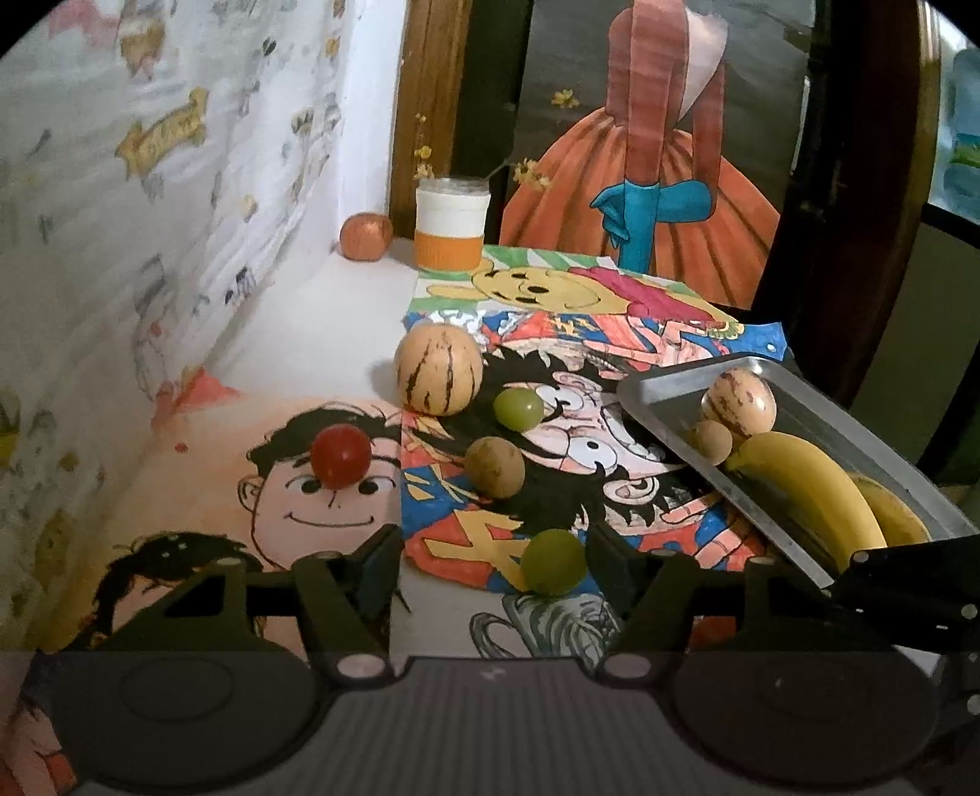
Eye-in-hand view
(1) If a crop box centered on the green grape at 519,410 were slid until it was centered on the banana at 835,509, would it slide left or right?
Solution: Right.
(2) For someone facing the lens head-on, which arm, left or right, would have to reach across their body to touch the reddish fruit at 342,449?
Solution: Left.
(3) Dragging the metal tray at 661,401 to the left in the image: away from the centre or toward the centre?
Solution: Toward the centre.
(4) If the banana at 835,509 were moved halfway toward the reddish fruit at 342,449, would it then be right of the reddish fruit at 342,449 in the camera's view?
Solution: Yes.
